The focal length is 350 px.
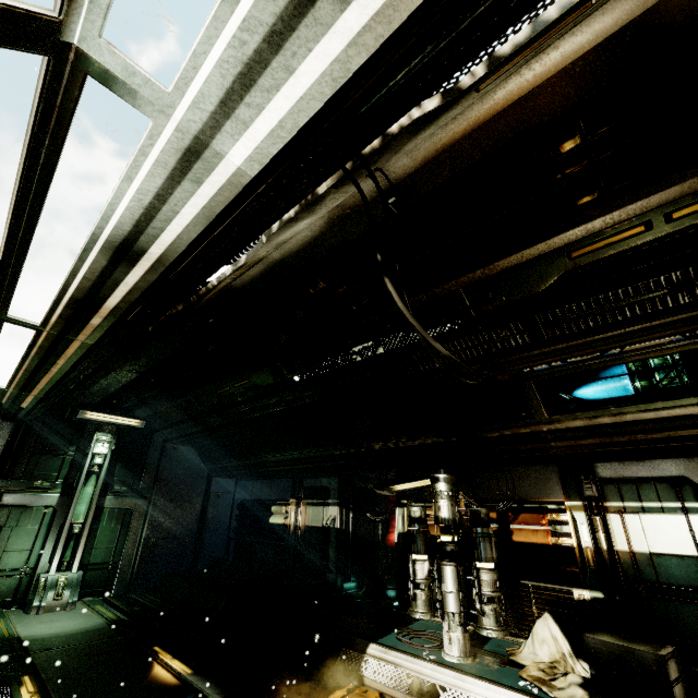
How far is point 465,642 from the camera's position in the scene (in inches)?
189

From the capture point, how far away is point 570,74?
2.34 m

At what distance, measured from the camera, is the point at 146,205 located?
90.8 inches

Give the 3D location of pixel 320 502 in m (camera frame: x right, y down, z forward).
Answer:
(-0.78, 4.14, 9.44)

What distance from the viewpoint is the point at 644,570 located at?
486 cm

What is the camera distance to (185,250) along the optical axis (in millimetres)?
2701

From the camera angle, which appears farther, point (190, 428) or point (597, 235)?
point (190, 428)

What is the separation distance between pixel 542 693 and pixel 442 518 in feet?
6.82

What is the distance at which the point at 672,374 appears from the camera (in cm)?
458

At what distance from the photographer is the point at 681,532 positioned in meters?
4.73

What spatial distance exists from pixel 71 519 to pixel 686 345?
12.7 m

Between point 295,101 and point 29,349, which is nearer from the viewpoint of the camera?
point 295,101

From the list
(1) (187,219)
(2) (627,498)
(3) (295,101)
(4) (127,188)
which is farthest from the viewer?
(2) (627,498)

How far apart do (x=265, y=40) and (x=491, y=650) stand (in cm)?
725

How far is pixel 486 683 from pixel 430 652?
1.02 meters

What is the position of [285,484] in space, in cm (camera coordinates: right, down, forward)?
(-194, 413, 1062)

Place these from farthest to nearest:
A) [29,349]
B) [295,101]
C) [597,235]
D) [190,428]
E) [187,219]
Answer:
[190,428] → [29,349] → [597,235] → [187,219] → [295,101]

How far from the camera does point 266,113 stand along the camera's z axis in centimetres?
175

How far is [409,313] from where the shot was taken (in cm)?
221

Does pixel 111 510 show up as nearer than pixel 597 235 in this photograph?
No

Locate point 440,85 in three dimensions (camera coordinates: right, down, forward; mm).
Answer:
(493, -1426, 1890)

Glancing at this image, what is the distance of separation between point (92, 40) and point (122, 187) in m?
0.81

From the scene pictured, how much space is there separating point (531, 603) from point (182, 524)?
387 inches
